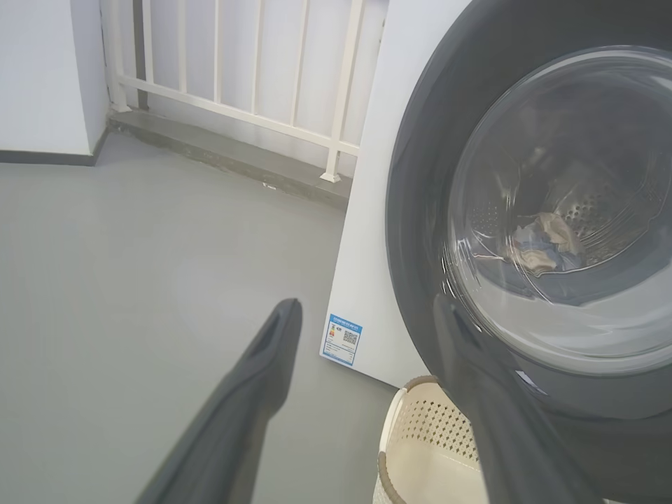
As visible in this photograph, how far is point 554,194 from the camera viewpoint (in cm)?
45.3

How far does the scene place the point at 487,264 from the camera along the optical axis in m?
0.49

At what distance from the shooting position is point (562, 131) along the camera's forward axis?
39.3cm

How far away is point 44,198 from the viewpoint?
108.5 centimetres

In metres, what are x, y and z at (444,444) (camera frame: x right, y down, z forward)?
(0.177, 0.316, 0.545)

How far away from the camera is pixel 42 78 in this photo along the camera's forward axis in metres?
1.13

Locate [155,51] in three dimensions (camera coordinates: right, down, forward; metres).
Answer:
(-0.692, -0.771, 1.354)

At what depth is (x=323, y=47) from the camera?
1076mm

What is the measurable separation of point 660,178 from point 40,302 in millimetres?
1058

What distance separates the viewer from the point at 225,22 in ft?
3.84

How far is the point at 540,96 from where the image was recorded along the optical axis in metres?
0.36

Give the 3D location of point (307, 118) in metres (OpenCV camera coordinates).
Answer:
(-0.098, -0.471, 1.220)

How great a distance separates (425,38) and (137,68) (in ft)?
4.85

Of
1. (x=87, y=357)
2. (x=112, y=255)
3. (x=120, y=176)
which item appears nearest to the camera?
(x=87, y=357)

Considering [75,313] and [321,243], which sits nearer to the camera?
[75,313]

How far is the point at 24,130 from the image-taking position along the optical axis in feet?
3.90

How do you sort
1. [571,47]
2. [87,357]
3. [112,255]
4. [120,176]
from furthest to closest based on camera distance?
[120,176]
[112,255]
[87,357]
[571,47]

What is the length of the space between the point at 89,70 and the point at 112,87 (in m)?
0.24

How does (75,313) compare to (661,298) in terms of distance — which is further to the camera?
(75,313)

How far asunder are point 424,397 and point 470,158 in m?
0.36

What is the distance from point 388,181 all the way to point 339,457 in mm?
424

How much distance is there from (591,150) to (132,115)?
1719 mm

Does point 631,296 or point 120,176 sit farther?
point 120,176
